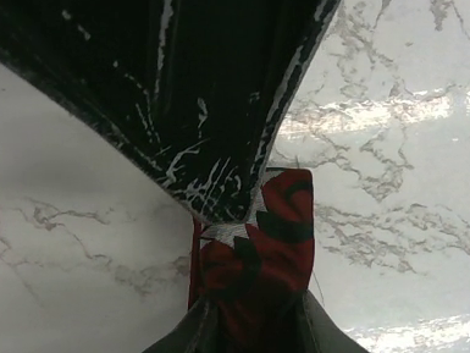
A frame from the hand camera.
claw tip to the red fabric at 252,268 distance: 0.021 m
